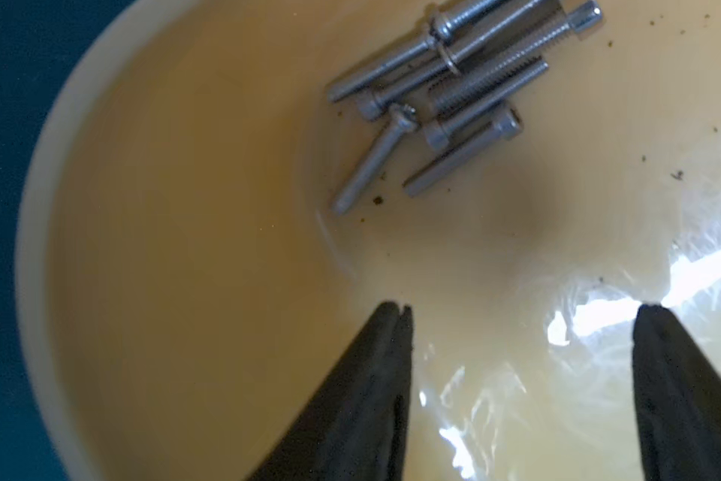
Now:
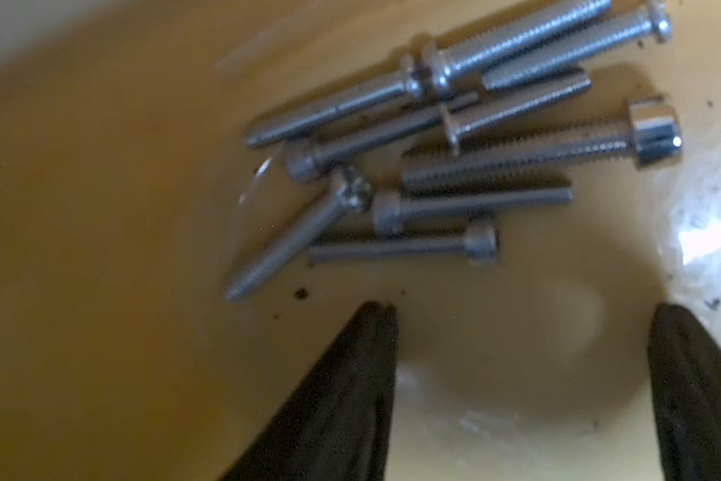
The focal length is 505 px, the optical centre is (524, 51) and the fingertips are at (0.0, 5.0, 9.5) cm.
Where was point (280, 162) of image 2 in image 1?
[354, 107]
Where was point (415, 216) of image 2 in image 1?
[455, 129]
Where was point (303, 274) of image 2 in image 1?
[378, 185]
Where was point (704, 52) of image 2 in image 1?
out of view
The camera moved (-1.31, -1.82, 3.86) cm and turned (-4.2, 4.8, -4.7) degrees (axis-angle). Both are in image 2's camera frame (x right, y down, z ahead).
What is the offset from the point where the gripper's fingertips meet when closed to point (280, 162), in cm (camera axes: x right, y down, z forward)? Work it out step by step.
In image 1: (354, 107)
Lens distortion: small
Without the rotation = (354, 107) rotated by (4.2, -4.8, 4.7) degrees = (304, 55)
Parallax in y = 55 - 162 = -107 px
Pixels from centre = 55 - 51 = 4 px
Depth = (focal length * move down - pixels from centre * move ahead) / parallax = (505 * (-1.82) - 4 * 3.86) / (-107) = (-919.1 - 15.44) / (-107) = -934.54 / (-107) = 8.7 cm
Right of the camera = (x - centre x) * depth / focal length = (280 - 524) * 8.7 / 505 = -4.2 cm
Down from the camera = (y - centre y) * depth / focal length = (162 - 51) * 8.7 / 505 = 1.9 cm
Offset = (right, down, depth) - fingertips = (-4.2, 1.9, 8.7) - (0.0, 5.0, 9.5) = (-4.2, -3.1, -0.8) cm
Would the fingertips close on that exact spot? no
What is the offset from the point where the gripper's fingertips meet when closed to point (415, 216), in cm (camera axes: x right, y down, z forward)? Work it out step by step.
In image 1: (455, 129)
Lens distortion: small
Without the rotation = (455, 129) rotated by (4.2, -4.8, 4.7) degrees = (407, 85)
Parallax in y = 85 - 216 = -131 px
Pixels from centre = 85 - 51 = 34 px
Depth = (focal length * move down - pixels from centre * move ahead) / parallax = (505 * (-1.82) - 34 * 3.86) / (-131) = (-919.1 - 131.24) / (-131) = -1050.34 / (-131) = 8.0 cm
Right of the camera = (x - centre x) * depth / focal length = (415 - 524) * 8.0 / 505 = -1.7 cm
Down from the camera = (y - centre y) * depth / focal length = (216 - 51) * 8.0 / 505 = 2.6 cm
Offset = (right, down, depth) - fingertips = (-1.7, 2.6, 8.0) - (0.0, 5.0, 9.5) = (-1.7, -2.4, -1.5) cm
Would the fingertips close on that exact spot? no
